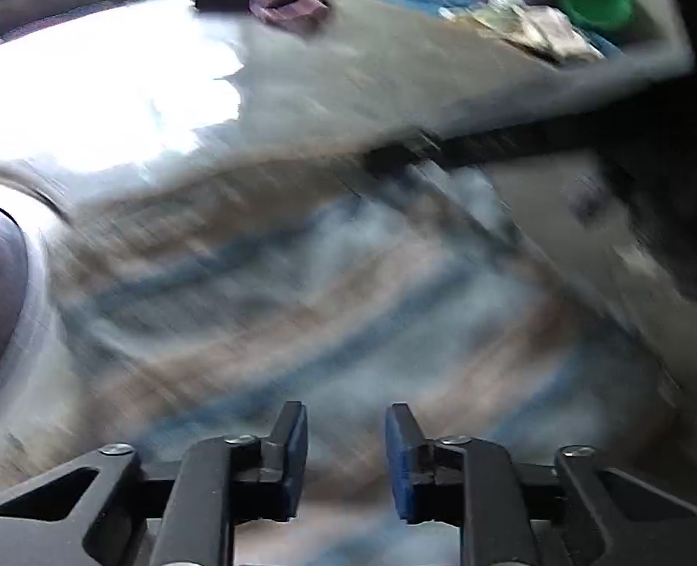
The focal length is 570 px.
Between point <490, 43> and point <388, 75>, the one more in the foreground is point <388, 75>.
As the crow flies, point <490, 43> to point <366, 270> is forty-one centimetres.
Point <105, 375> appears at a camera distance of eighteen centimetres.
